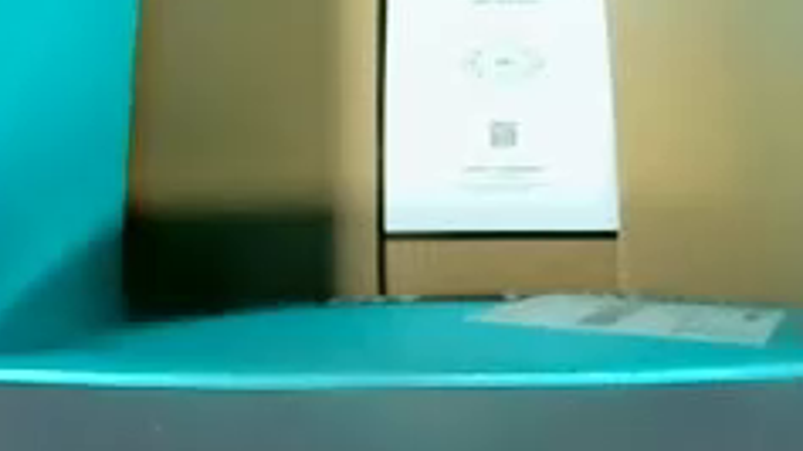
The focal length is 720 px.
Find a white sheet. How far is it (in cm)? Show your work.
Position in the image: (499, 76)
Opposite edges: (384, 81), (611, 81)
Size in the image = 611 − 384 = 227 px
Physical size ≈ 11.3 cm
Distance from the camera = focal length × physical size ÷ size in the image = 720 × 11.3 ÷ 227 = 35.8 cm
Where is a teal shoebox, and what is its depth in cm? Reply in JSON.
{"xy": [25, 62], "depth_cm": 23.8}
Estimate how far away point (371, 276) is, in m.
0.344
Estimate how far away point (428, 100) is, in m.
0.344
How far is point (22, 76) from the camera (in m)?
0.237
